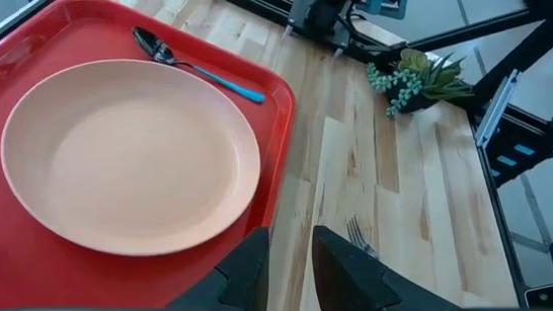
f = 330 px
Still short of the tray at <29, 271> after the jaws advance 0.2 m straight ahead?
nope
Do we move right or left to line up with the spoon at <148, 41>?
left
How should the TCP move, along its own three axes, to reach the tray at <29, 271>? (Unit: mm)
214 mm to the left; 111 mm down; 141 mm forward
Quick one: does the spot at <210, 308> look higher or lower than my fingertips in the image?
lower
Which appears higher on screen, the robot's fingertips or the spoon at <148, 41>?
the spoon at <148, 41>
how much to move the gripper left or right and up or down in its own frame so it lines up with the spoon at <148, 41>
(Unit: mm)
174 mm to the left; 89 mm up
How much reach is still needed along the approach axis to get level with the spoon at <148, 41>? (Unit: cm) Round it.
approximately 40 cm
